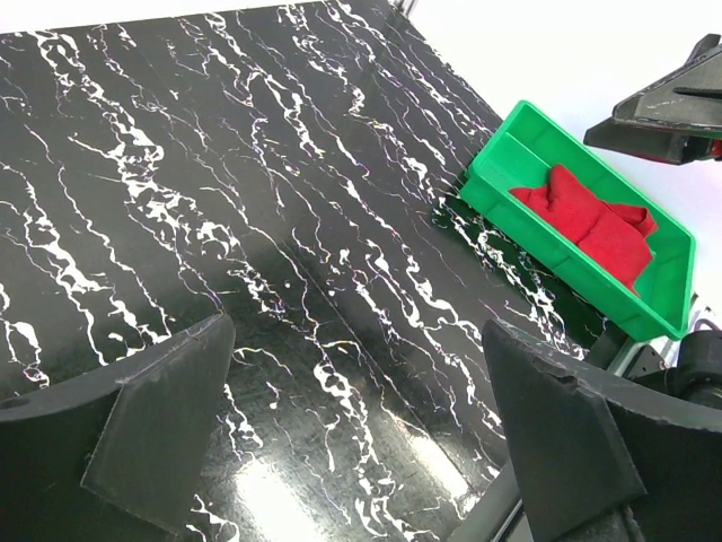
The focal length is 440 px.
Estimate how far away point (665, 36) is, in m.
0.63
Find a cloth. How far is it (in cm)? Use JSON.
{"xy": [610, 232], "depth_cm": 69.3}
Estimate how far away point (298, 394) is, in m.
0.42
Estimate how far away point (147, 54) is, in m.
0.55
